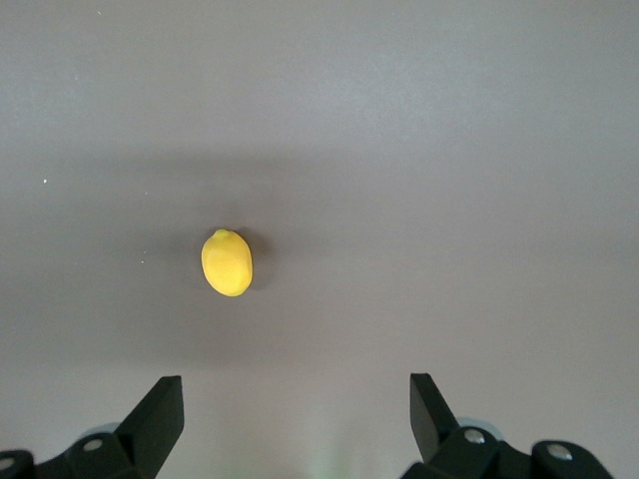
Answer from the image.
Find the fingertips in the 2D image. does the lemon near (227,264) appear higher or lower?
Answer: higher
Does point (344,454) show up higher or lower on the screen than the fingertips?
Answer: lower
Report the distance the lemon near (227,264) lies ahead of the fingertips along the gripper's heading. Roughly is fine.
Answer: around 32 cm
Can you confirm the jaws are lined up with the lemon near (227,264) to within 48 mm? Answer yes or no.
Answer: no
